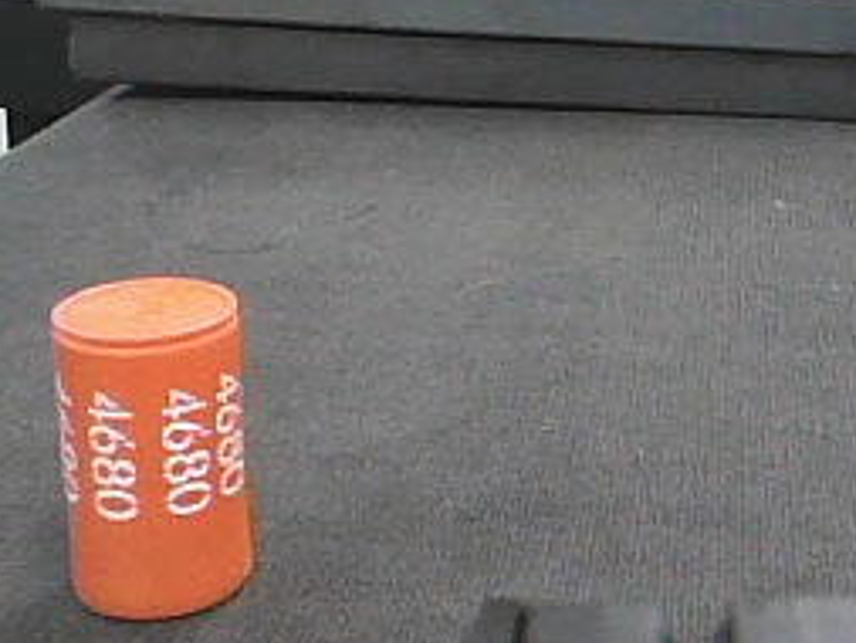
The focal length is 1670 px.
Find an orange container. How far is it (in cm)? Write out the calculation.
Location: (150, 350)
Edges: (144, 278), (161, 616)
Span in the image = sqrt((161 - 144)^2 + (616 - 278)^2) = 338 px
Actual span ≈ 8.4 cm
Distance from the camera = focal length * actual span / span in the image = 1670 * 8.4 / 338 = 41.5 cm
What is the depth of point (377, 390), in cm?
55.8
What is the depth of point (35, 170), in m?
0.806
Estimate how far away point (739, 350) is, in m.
0.603
